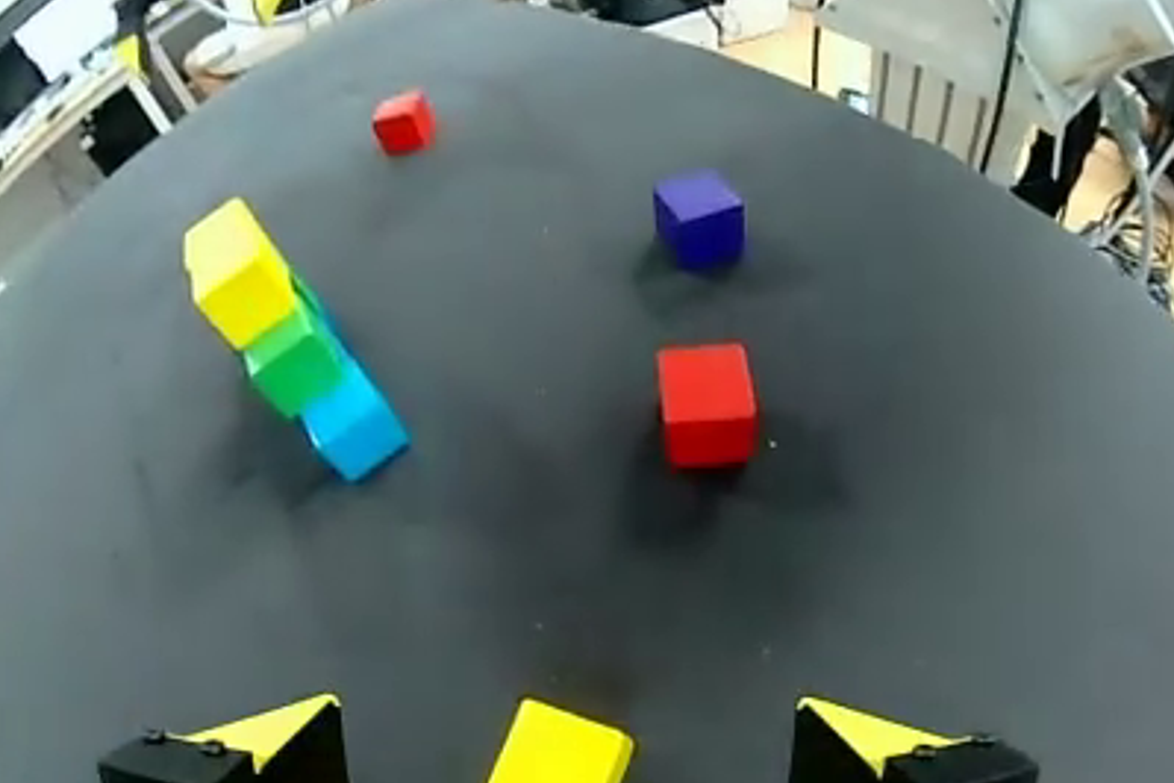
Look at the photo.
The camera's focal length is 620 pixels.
**If I nudge the green cube seen at (295, 366) closer to the red cube seen at (707, 407), which way does it travel in the photo, right or left?**
right

**To stack the green cube seen at (295, 366) on top of the purple cube seen at (695, 204), which way across the picture must the green cube seen at (295, 366) be moved, right or left?**
right

**Under the rule 'ignore the purple cube seen at (695, 204) unless it is the nearer of it and the yellow cube seen at (557, 775) to the lens', is the purple cube seen at (695, 204) ignored?**
yes

